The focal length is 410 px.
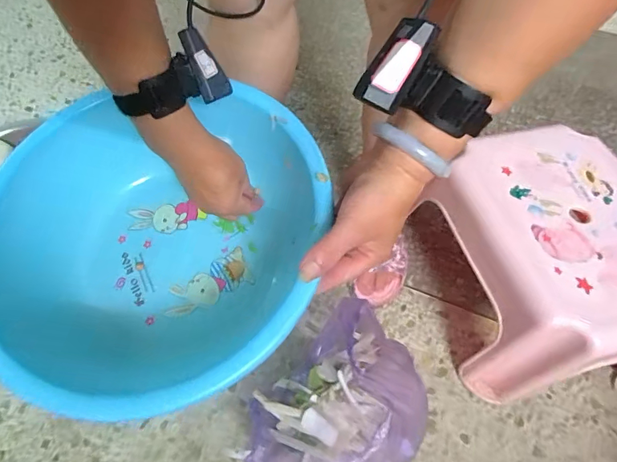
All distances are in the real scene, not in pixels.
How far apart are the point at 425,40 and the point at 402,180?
10.4 centimetres

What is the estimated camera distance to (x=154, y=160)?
1.652ft

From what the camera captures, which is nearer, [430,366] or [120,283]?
[120,283]

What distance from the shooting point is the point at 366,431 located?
1.979ft

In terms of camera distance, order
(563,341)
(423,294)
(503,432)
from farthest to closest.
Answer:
(423,294), (503,432), (563,341)

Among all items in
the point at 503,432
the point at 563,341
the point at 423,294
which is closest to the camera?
the point at 563,341

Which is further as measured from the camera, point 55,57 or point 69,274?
point 55,57

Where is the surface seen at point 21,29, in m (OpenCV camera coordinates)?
(-0.836, -0.588, 1.024)

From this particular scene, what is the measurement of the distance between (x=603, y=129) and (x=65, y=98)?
1.325m

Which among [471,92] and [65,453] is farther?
[65,453]

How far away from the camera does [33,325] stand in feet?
1.192

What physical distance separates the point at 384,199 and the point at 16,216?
0.367m

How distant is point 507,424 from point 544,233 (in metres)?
0.316

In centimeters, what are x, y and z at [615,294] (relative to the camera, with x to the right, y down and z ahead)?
(37.2, 7.2, 57.2)

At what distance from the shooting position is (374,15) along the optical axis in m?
0.461

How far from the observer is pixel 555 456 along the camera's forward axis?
711mm

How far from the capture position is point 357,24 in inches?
46.85

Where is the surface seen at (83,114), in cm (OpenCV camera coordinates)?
(-26.3, -13.6, 42.9)

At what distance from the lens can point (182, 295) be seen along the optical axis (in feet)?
1.509

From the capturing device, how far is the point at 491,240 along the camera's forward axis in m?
0.635

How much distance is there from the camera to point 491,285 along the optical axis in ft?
2.037

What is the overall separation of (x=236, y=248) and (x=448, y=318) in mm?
465

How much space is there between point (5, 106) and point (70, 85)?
161 mm
